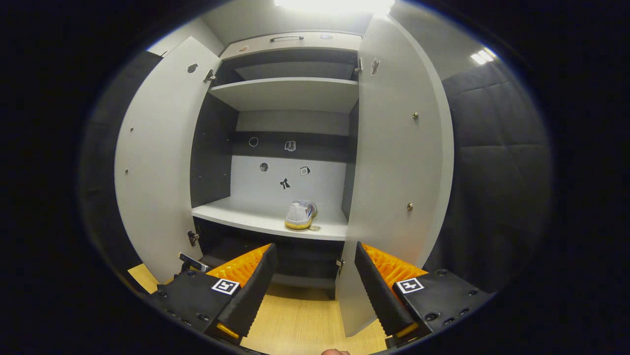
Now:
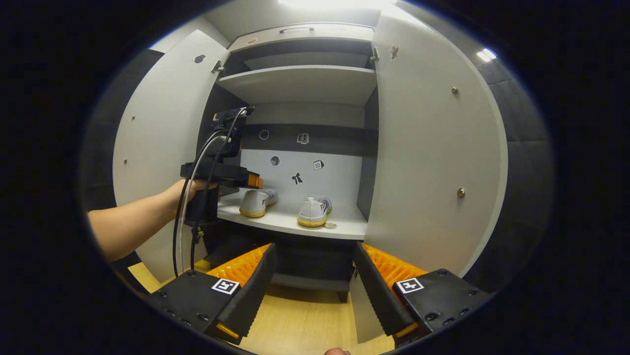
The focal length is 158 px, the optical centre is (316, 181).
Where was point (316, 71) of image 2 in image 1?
[302, 83]
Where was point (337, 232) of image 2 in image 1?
[321, 234]
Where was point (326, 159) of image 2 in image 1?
[312, 165]
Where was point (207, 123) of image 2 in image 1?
[200, 132]
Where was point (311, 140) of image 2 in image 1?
[298, 148]
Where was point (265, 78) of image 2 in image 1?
[254, 88]
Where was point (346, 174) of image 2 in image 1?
[330, 180]
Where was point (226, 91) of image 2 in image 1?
[218, 100]
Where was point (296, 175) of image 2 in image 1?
[284, 181]
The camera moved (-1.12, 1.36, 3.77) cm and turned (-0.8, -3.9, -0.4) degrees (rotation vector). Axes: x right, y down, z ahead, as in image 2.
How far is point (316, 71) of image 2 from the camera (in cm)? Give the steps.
In image 1: (302, 83)
Lens distortion: too large to triangulate
Depth ≈ 33.4 cm
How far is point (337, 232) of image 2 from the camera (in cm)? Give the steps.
In image 1: (321, 234)
Lens distortion: too large to triangulate
Depth ≈ 32.4 cm
